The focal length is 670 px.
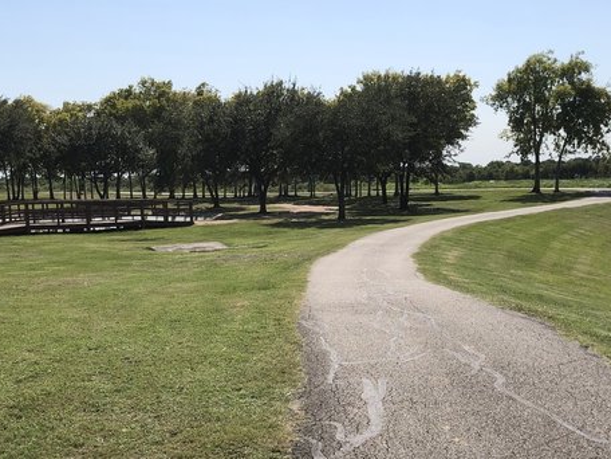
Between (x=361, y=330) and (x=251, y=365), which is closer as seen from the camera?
(x=251, y=365)

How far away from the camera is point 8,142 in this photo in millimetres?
69835

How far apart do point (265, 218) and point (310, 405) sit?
38959 millimetres

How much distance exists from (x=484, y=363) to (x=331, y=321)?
113 inches

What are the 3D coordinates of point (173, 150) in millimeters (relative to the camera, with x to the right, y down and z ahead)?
(-15136, -8981, 75760)

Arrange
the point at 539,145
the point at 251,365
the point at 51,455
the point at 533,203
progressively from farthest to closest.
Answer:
the point at 539,145
the point at 533,203
the point at 251,365
the point at 51,455

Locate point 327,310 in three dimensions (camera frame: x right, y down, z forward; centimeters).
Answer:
(37, 137, 1128)

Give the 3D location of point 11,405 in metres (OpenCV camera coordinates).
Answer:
(-2.99, 1.79, 6.66)

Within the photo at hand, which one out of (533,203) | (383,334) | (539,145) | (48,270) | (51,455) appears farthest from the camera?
(539,145)

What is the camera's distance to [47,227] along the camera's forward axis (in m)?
34.4

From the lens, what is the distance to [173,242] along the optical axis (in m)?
27.6

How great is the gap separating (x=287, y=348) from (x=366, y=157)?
117ft

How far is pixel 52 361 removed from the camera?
27.2 ft

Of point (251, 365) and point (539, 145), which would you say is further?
point (539, 145)

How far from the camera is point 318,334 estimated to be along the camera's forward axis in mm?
9515

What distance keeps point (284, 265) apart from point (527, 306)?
292 inches

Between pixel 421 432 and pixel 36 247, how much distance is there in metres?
22.7

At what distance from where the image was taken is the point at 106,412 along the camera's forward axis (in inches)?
253

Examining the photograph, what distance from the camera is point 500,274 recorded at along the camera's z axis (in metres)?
18.4

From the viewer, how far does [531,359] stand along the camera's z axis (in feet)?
27.6

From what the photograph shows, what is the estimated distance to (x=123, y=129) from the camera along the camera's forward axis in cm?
7207

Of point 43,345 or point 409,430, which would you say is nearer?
point 409,430

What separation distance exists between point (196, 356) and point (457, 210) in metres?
42.1
